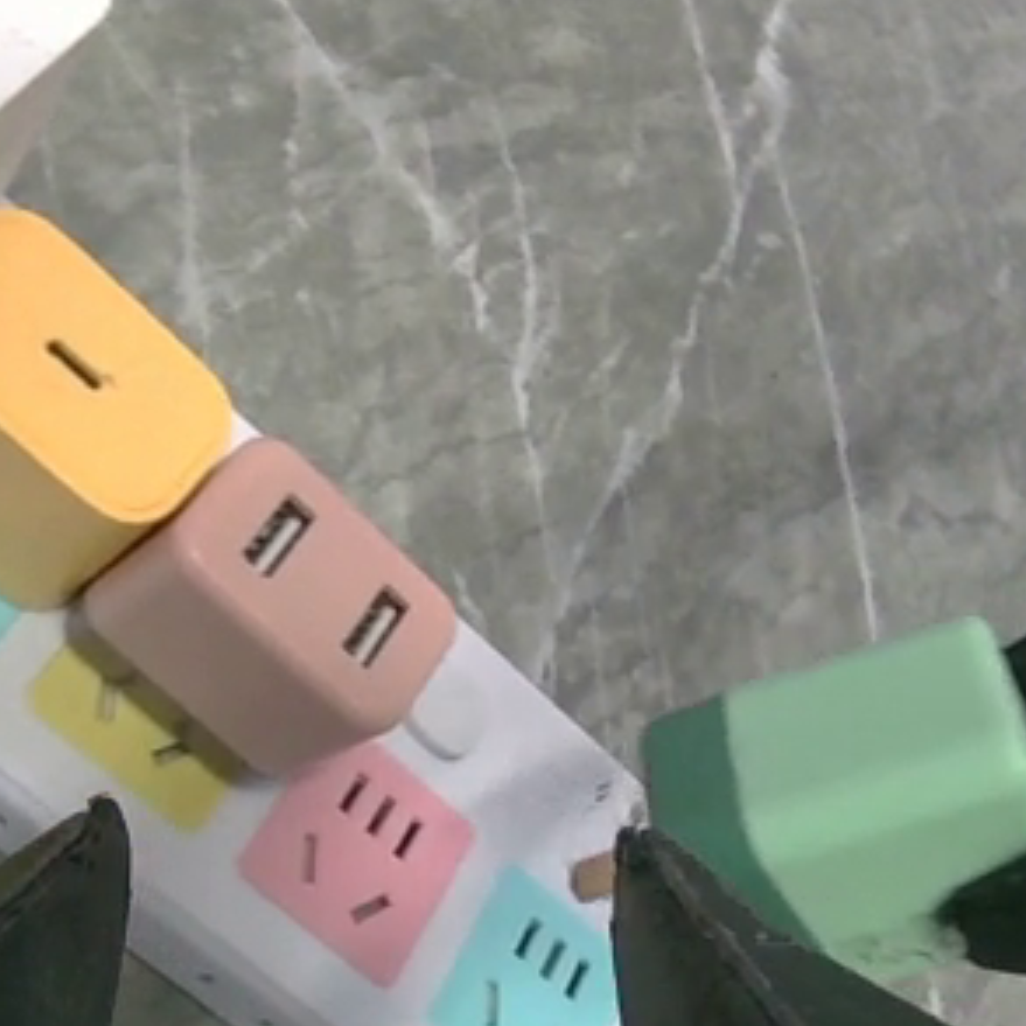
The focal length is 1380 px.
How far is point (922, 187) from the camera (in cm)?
41.5
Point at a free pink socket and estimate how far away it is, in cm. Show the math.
Location: (362, 852)
Endpoints: (305, 929), (422, 785)
Size in the image = √((422 - 305)² + (929 - 785)²) = 186 px
True size ≈ 3.3 cm
Distance = focal length × true size / size in the image = 1380 × 3.3 / 186 = 24.5 cm
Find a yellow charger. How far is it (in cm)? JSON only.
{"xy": [33, 418], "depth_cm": 16.9}
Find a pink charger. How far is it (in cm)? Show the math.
Location: (267, 607)
Endpoints: (172, 520), (390, 728)
Size in the image = √((390 - 172)² + (728 - 520)²) = 301 px
True size ≈ 3.9 cm
Distance = focal length × true size / size in the image = 1380 × 3.9 / 301 = 17.9 cm
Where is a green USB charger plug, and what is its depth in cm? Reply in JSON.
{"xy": [852, 786], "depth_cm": 15.3}
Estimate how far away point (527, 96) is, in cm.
33.2
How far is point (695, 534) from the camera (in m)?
0.330
